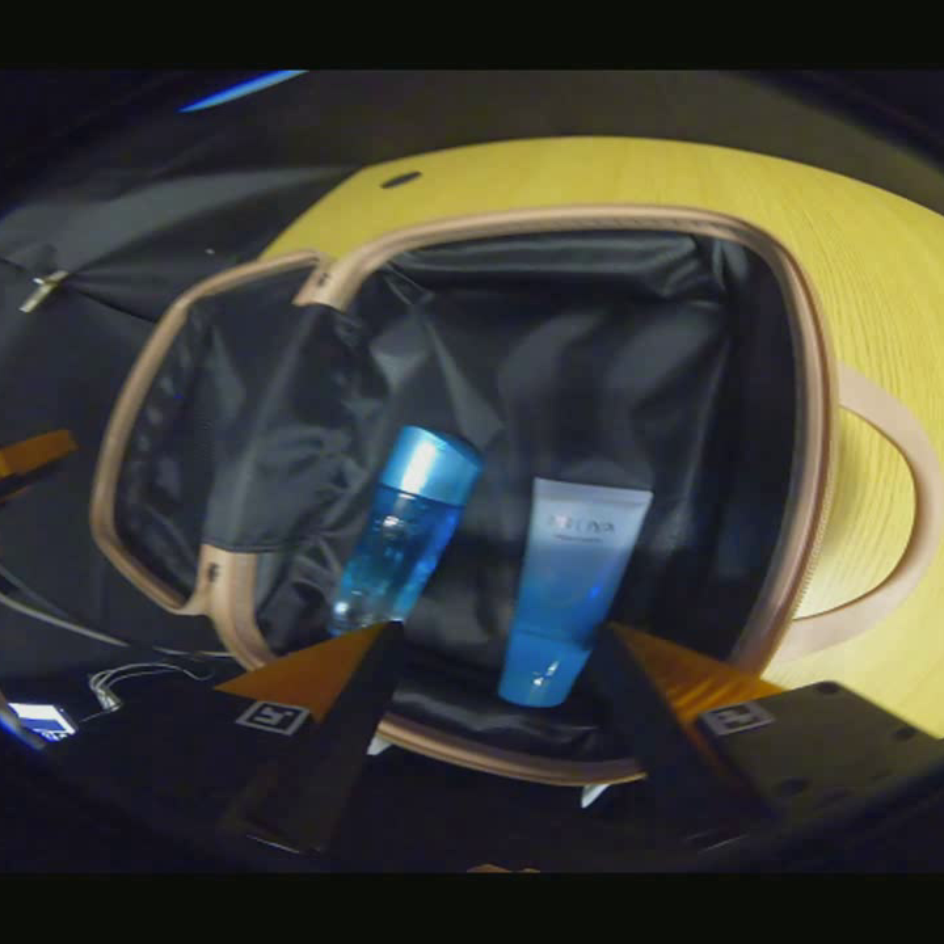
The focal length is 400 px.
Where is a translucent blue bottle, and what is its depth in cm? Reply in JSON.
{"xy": [404, 531], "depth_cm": 18.5}
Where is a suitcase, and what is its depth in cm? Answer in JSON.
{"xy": [488, 249], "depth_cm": 16.3}
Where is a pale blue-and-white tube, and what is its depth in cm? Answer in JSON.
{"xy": [570, 584], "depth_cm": 16.8}
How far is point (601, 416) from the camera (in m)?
0.184
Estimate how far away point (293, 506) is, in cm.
19.1
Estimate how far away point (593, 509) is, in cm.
17.5
